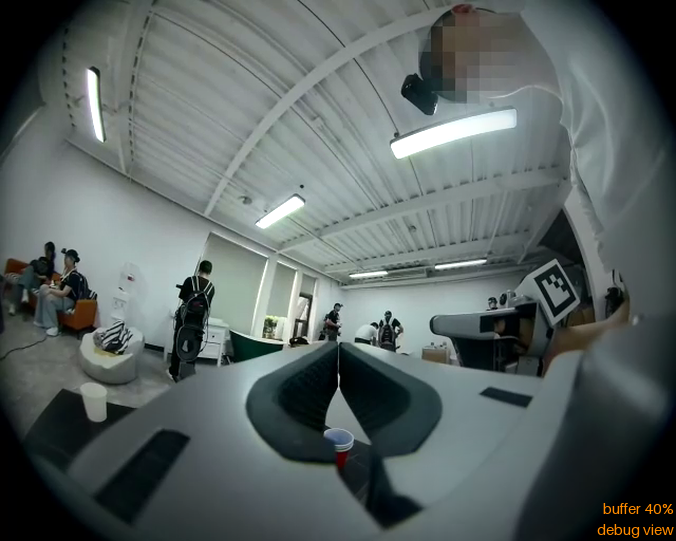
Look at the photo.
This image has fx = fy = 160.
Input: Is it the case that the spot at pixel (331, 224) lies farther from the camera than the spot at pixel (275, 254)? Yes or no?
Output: no
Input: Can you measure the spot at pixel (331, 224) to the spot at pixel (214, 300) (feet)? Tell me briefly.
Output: 9.3 feet or so.
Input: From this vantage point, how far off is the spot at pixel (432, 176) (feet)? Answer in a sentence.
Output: The depth is 5.5 feet.
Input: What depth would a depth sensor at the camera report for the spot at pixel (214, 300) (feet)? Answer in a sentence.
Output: It's roughly 9.2 feet from the lens.
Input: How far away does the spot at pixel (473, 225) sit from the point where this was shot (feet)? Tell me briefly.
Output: Roughly 7.7 feet.
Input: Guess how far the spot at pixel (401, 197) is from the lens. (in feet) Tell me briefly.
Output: Estimated at 6.9 feet.
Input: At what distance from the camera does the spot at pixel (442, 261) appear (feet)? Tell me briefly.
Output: Roughly 12.5 feet from the viewpoint.
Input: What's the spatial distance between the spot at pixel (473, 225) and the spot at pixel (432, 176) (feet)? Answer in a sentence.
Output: The distance is about 5.0 feet.
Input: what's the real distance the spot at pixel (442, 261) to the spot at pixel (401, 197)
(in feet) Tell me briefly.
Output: Estimated: 8.8 feet.
